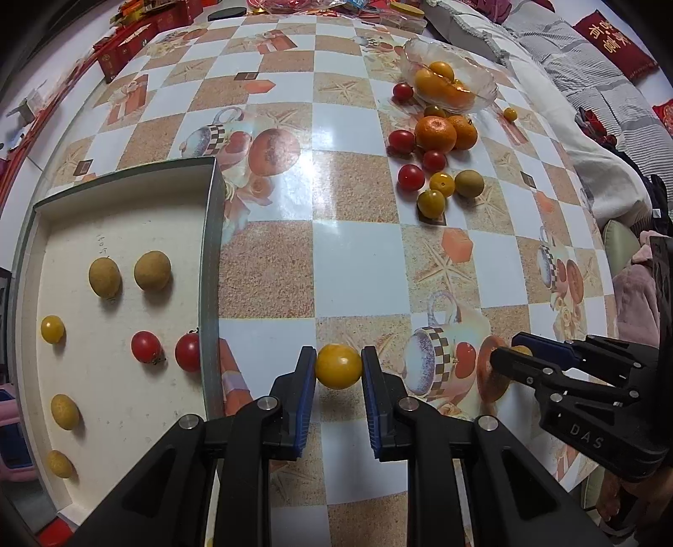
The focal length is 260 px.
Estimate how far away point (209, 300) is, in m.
0.13
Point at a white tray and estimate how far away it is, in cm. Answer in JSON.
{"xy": [125, 235], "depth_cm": 14.1}
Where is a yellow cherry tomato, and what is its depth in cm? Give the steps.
Pixel: (338, 367)
Endpoints: (339, 343), (339, 389)
Size in the image = 389 − 343 = 46 px
Real size ≈ 2.1 cm
Depth = focal length × real size / size in the image = 260 × 2.1 / 46 = 11.9 cm
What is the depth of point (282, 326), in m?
0.15
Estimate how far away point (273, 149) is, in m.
0.18
